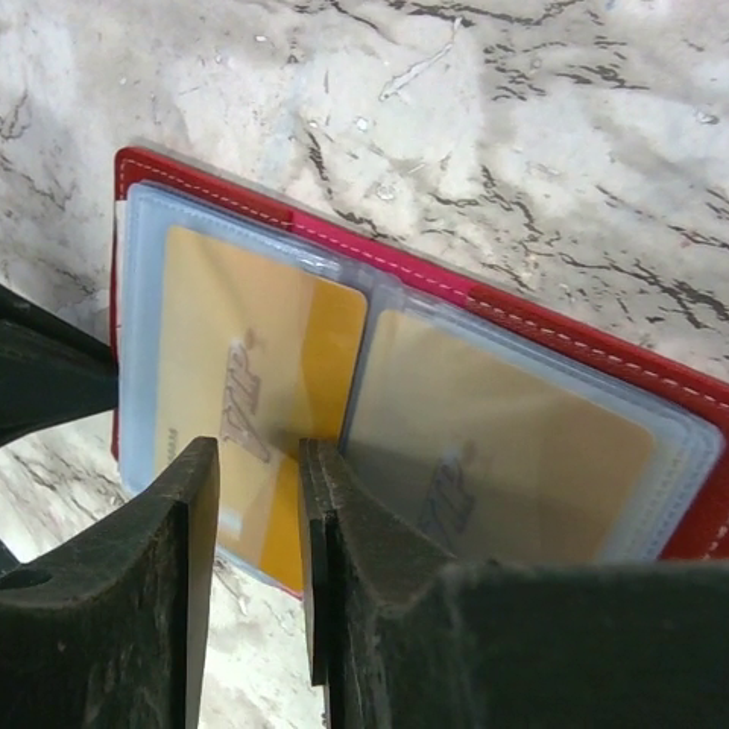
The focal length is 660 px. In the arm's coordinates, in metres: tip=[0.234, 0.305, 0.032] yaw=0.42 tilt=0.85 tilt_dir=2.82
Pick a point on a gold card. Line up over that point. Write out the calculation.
Gold card: pixel (260, 322)
Where the gripper would land: (285, 436)
Gap right in the image ~ -0.007 m
Gap up in the image ~ 0.027 m
Image right, in the arm's axes = (cos(yaw), sin(yaw)) = (cos(0.42), sin(0.42)) = (0.913, 0.408)
Image up, in the arm's axes = (-sin(yaw), cos(yaw)) = (-0.408, 0.913)
Move = gap right * image right + gap up * image up = -0.007 * (0.913, 0.408) + 0.027 * (-0.408, 0.913) = (-0.017, 0.022) m
New position = tip + move = (0.234, 0.305) + (-0.017, 0.022) = (0.217, 0.327) m
Distance to move = sqrt((-0.017)**2 + 0.022**2) = 0.028 m
Lined up to begin with (within 0.02 m)? 0.028 >= 0.02, so no
